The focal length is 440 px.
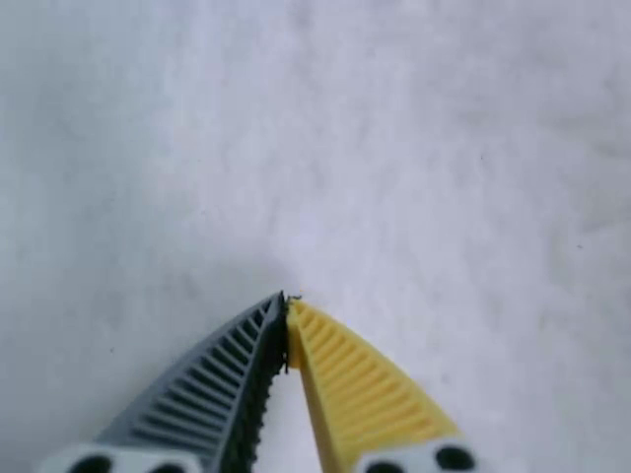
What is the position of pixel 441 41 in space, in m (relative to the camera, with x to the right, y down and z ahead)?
(0.042, -0.066, 0.150)

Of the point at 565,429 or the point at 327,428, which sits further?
the point at 565,429

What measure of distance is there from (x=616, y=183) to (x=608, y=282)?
0.032 m

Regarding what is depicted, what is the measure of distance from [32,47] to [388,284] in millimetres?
149

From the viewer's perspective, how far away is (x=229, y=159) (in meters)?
0.148

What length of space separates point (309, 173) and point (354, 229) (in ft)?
0.078

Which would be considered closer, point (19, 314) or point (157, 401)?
point (157, 401)

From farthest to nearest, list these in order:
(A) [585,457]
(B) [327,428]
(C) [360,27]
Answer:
(C) [360,27], (A) [585,457], (B) [327,428]

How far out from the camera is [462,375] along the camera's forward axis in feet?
0.446

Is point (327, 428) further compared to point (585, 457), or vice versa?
point (585, 457)

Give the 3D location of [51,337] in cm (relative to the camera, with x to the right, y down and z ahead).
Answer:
(-8.5, 3.2, 14.3)

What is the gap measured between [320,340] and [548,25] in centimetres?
12.9

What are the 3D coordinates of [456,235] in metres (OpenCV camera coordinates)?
(0.045, -0.001, 0.142)

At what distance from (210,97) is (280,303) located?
0.249 ft

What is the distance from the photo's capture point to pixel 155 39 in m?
0.155

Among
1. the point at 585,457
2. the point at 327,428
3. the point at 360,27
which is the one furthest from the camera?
the point at 360,27

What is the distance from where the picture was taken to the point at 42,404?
0.140 metres

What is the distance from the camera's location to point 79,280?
145 mm

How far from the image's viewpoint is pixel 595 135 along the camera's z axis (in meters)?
0.144

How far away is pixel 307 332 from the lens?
11.1 centimetres

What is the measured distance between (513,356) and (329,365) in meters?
0.067

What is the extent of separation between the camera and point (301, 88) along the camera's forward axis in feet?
0.494

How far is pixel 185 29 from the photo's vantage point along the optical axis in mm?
155
